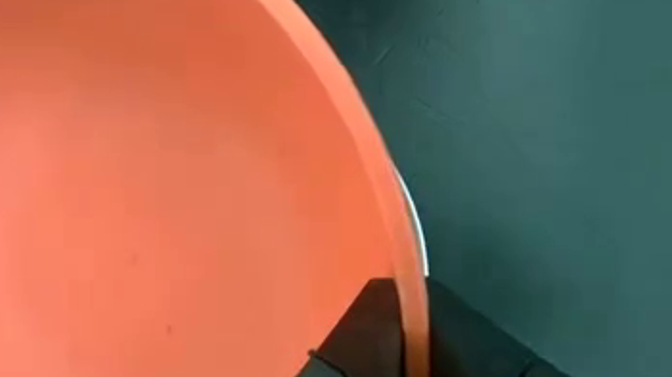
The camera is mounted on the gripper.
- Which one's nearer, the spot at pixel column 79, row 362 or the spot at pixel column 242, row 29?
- The spot at pixel column 242, row 29
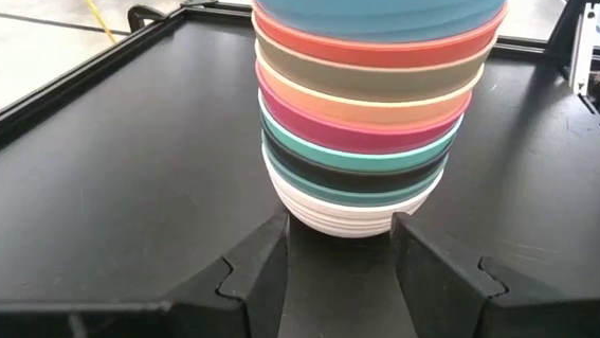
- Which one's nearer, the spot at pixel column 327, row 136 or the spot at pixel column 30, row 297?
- The spot at pixel column 327, row 136
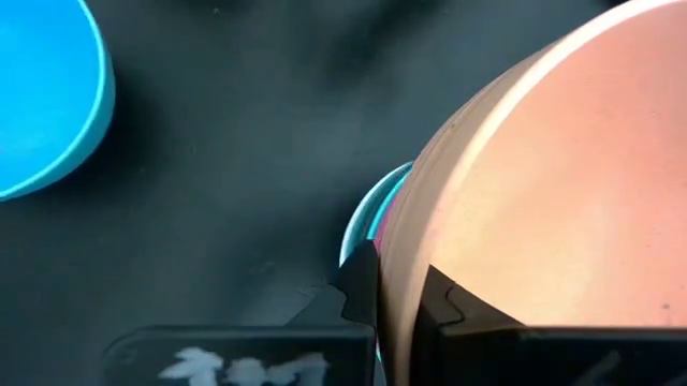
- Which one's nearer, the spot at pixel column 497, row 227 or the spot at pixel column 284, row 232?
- The spot at pixel column 497, row 227
